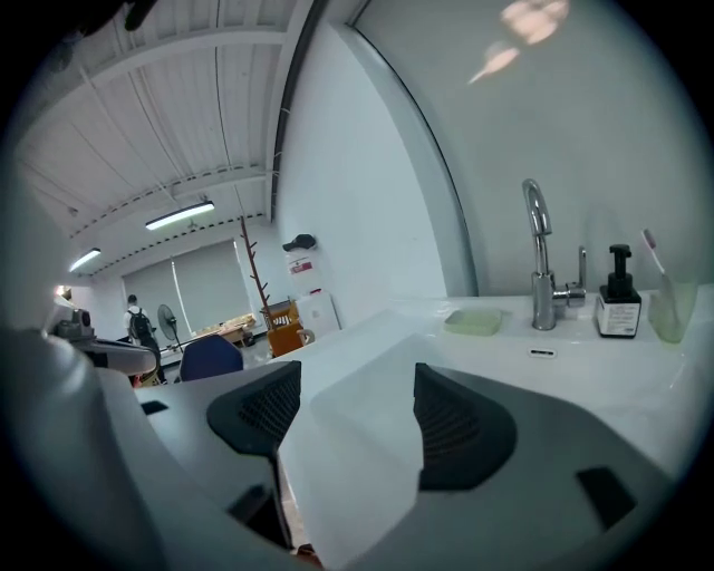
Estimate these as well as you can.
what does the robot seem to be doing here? it seems to be working at a bathroom sink, maybe tidying or handling the items on it.
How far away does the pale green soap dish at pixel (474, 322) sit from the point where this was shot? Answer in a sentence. I'd say 13.7 inches.
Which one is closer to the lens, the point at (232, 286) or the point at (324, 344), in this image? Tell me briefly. the point at (324, 344)
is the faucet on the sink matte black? no, it's shiny silver chrome
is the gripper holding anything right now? no, its jaws are open and there's nothing between them.
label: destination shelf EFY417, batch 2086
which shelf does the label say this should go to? it should go to shelf EFY417.
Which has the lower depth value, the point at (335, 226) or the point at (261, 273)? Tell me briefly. Closer: the point at (335, 226)
